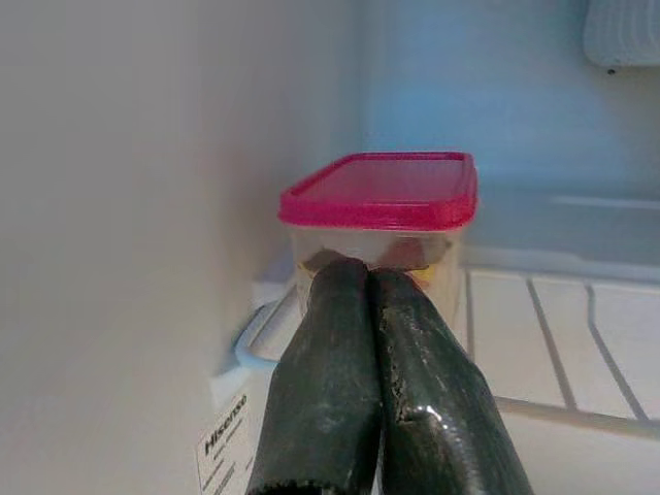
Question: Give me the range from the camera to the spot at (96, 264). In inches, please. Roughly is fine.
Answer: 4

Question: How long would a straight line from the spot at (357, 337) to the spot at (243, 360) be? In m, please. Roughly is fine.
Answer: 0.09

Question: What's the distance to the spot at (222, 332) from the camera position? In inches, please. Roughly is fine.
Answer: 6

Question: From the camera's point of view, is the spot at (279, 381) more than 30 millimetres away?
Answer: Yes

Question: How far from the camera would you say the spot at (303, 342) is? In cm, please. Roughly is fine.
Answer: 6

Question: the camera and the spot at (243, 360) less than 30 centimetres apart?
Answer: Yes

